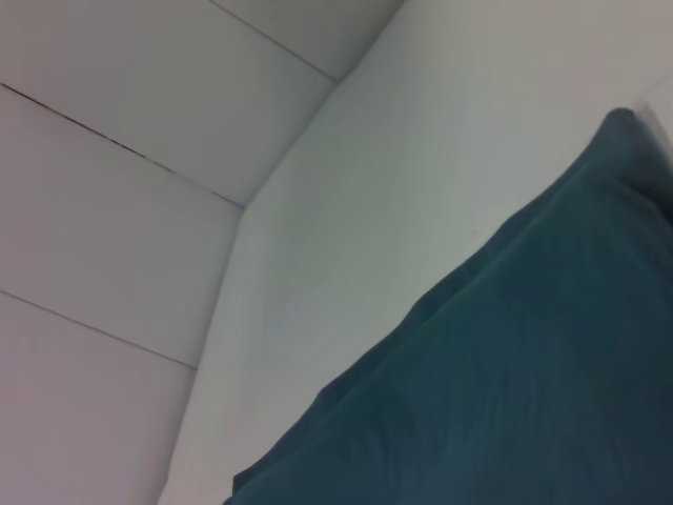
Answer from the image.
depth of pixel (x=200, y=153)
A rough figure will do. -> Approx. 1255 millimetres
At what distance from the camera does pixel (x=623, y=464) appear? A rough figure will do. -> Approx. 293 millimetres
Compare the depth of pixel (x=428, y=64) and pixel (x=429, y=307). Which is farther? -> Pixel (x=428, y=64)
Pixel (x=111, y=198) or pixel (x=483, y=283), which one's closer? -> Pixel (x=483, y=283)
What's the depth of pixel (x=239, y=275) in this frame? A rough figure will do. -> Approx. 1150 millimetres
Measure pixel (x=239, y=275) to pixel (x=483, y=283), straight line. A rough figure will do. -> Approx. 754 millimetres
